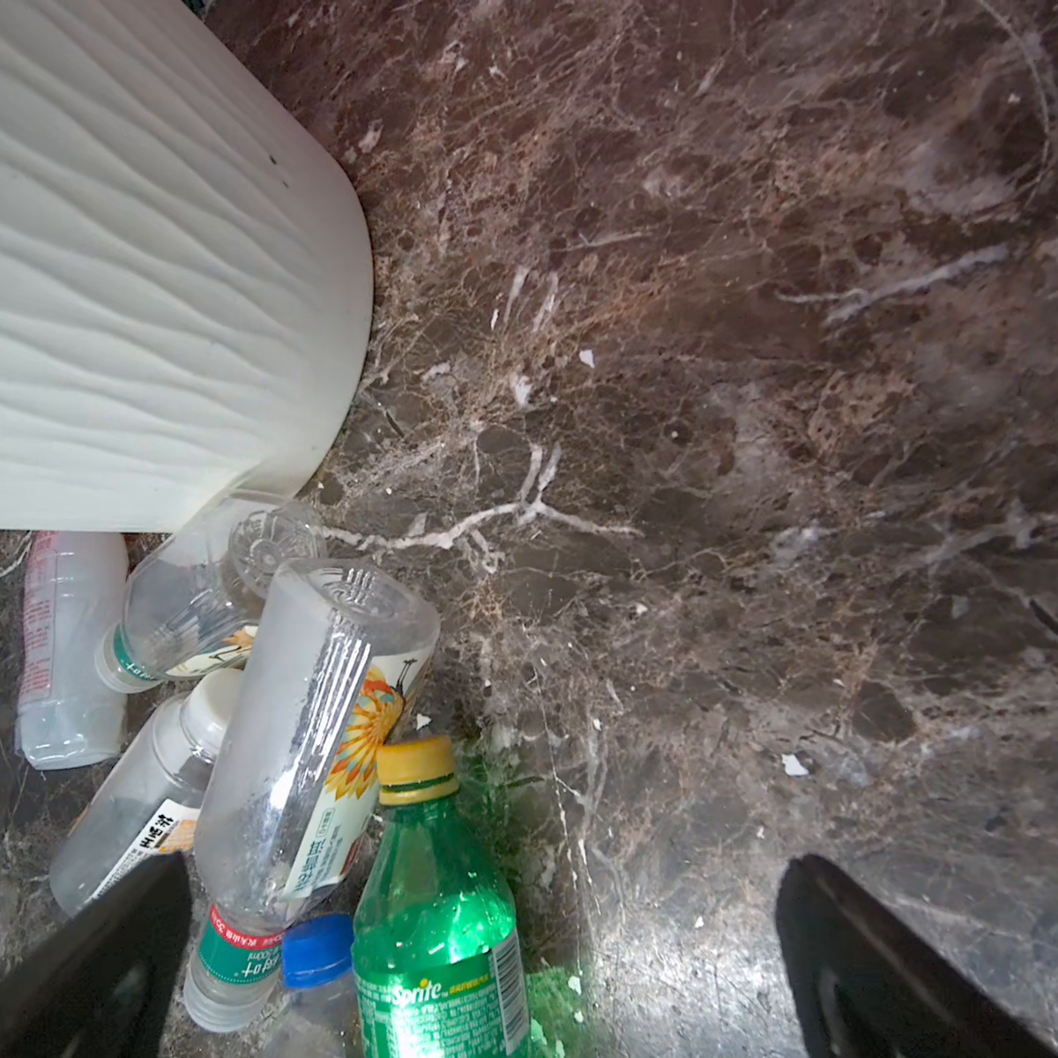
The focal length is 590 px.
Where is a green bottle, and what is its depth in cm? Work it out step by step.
Location: (436, 953)
Edge pixels: (356, 912), (510, 892)
Size in the image = sqrt((510 - 356)^2 + (912 - 892)^2) = 155 px
True size ≈ 5.6 cm
Depth = focal length * true size / size in the image = 590 * 5.6 / 155 = 21.3 cm
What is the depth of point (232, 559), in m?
0.256
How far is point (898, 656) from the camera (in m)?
0.184
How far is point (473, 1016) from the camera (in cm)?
19.4
